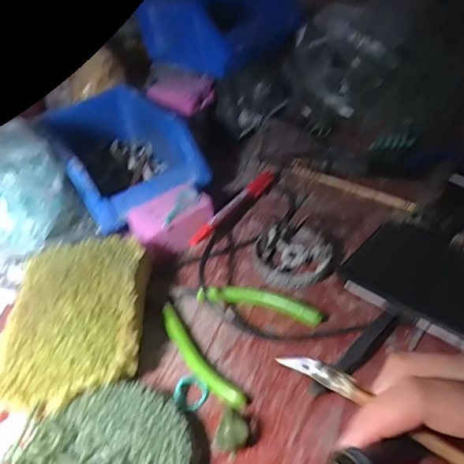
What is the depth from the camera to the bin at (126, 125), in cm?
50.0
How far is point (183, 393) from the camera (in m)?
0.325
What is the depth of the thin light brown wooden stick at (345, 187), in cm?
48.7
